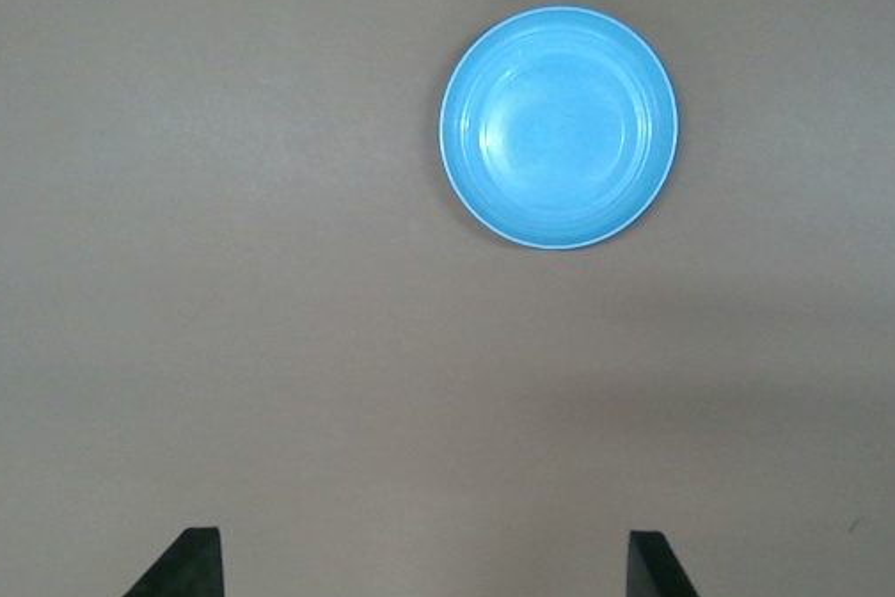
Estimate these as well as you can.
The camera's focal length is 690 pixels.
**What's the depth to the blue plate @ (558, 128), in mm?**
~598 millimeters.

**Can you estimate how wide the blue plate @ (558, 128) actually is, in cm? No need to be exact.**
~20 centimeters.

